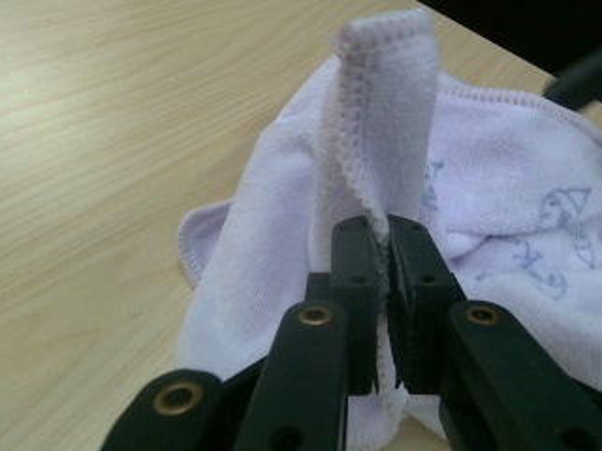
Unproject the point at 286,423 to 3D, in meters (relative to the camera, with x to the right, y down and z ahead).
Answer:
(-0.002, 0.025, 0.052)

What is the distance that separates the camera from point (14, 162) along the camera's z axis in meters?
0.21

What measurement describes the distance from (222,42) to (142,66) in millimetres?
67

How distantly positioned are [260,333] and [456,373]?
0.10 metres

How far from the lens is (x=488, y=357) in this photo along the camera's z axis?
5.9 centimetres

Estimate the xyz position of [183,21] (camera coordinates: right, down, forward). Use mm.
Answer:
(-88, -154, 316)

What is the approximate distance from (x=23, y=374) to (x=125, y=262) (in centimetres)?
5.4

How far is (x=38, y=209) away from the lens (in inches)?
7.70

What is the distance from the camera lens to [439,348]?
0.08 m

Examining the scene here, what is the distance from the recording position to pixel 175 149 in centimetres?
23.4

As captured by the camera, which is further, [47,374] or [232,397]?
[47,374]

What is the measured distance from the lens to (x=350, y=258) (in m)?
0.09

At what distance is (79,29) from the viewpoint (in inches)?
11.25

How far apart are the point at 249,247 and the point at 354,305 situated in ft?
0.31

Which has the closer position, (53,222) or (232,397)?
(232,397)

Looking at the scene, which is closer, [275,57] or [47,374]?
[47,374]

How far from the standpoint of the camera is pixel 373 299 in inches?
3.04

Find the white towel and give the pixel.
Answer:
(540, 188)
